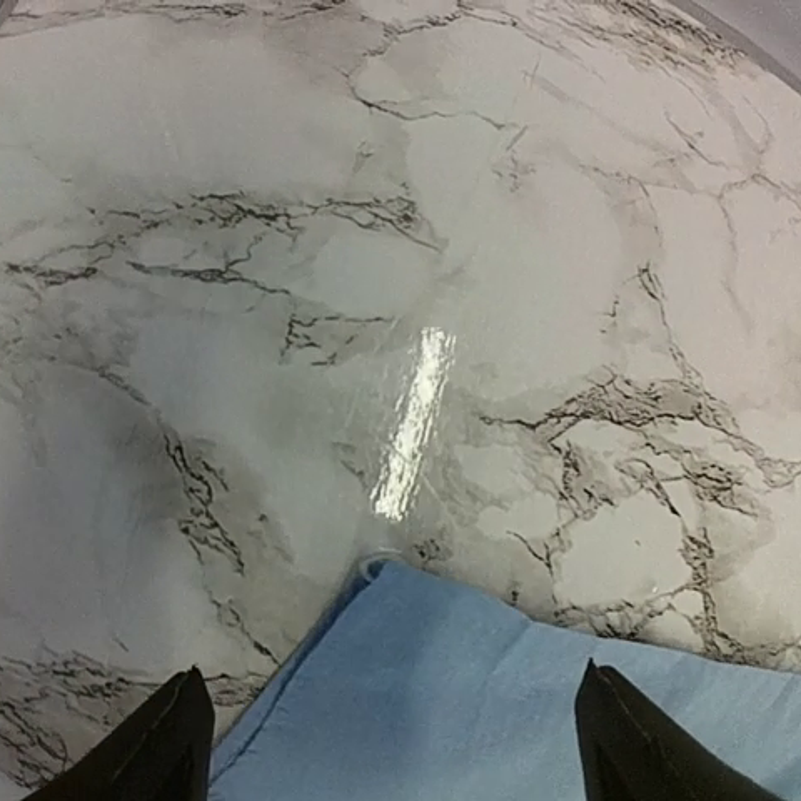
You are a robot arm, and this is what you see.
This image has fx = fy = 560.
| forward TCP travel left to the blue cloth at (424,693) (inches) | 2 |
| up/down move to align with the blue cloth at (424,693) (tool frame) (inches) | 2 down |
